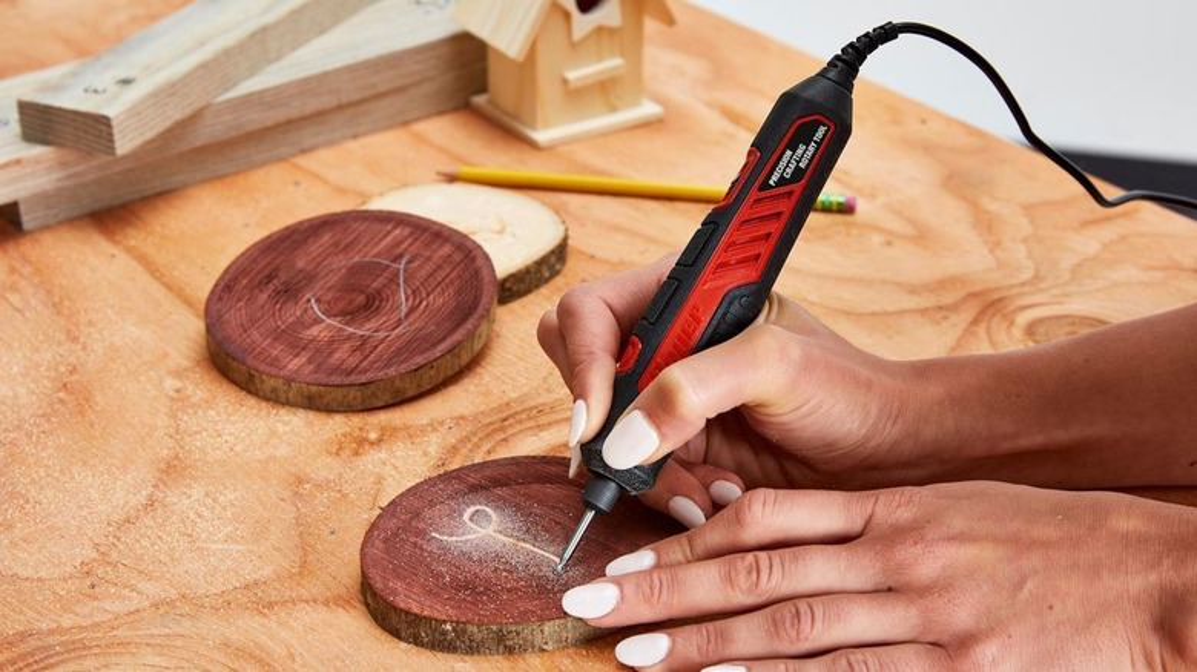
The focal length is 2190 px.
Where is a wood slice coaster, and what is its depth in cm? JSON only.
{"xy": [491, 556], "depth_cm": 66.2}
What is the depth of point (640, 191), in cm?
90.0
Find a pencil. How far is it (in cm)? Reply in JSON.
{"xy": [622, 187], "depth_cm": 90.0}
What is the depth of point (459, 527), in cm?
67.4
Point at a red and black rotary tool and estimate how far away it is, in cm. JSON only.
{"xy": [732, 255], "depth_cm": 67.0}
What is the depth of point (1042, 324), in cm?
81.9
